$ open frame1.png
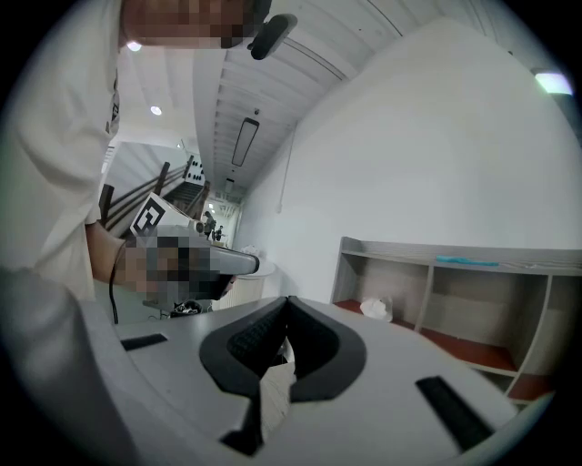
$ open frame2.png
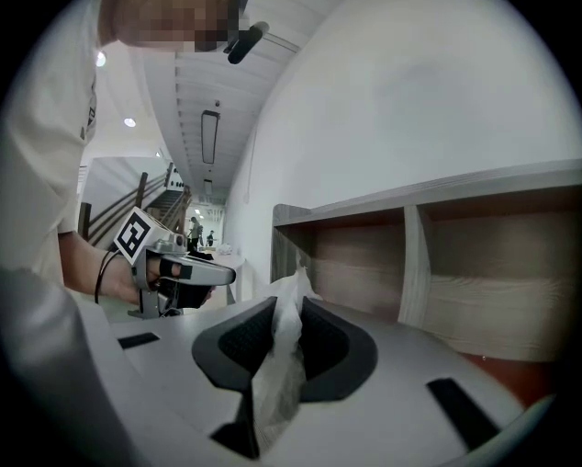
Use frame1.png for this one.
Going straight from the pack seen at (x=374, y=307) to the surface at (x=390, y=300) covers 73 mm.
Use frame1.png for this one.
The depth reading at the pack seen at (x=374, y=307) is 367 mm.
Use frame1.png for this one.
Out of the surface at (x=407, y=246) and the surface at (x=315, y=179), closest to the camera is the surface at (x=407, y=246).
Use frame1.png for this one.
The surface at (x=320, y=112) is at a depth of 1115 mm.
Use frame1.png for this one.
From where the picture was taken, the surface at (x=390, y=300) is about 381 mm away.
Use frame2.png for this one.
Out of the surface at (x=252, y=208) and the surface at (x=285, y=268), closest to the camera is the surface at (x=285, y=268).
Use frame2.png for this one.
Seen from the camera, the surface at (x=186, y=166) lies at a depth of 2517 mm.
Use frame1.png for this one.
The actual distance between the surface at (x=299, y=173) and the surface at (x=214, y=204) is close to 5176 mm.
